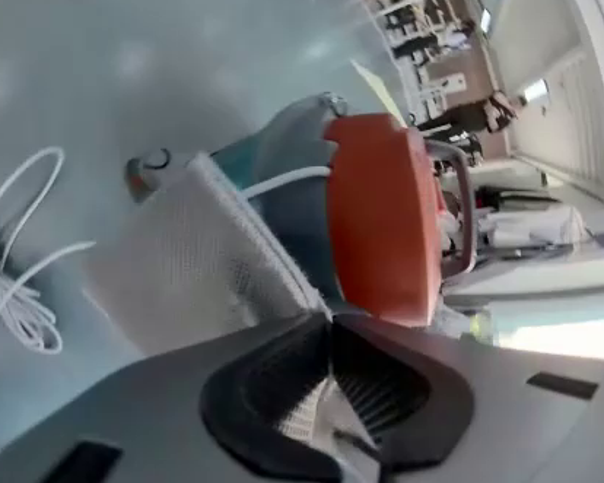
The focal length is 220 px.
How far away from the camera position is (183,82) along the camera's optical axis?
0.380 m

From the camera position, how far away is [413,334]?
72mm

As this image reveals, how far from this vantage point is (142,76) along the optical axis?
0.315 metres

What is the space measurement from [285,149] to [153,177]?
0.839ft

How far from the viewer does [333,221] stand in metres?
0.134

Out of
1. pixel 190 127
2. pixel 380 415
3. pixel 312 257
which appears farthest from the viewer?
pixel 190 127

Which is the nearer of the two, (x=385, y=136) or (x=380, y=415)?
(x=380, y=415)

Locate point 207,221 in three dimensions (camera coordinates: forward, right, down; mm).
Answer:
(108, -47, -10)

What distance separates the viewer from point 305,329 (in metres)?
0.090

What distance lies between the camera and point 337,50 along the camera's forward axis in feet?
2.974

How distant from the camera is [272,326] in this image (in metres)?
0.089

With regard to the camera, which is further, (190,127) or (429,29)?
(429,29)

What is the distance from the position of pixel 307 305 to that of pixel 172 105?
19.04 inches

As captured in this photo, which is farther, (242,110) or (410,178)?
(242,110)

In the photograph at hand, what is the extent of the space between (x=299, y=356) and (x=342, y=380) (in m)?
0.030

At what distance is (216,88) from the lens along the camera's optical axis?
1.453 ft

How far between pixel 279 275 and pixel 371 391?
65 mm

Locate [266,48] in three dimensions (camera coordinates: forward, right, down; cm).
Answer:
(55.3, -13.3, -61.0)

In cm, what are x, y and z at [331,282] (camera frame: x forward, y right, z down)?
(14.8, 2.0, 2.8)

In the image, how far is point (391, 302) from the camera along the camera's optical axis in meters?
0.136

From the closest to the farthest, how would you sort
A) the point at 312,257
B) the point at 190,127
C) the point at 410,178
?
1. the point at 410,178
2. the point at 312,257
3. the point at 190,127

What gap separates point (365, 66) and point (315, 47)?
0.670 metres

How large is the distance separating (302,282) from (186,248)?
0.211 ft
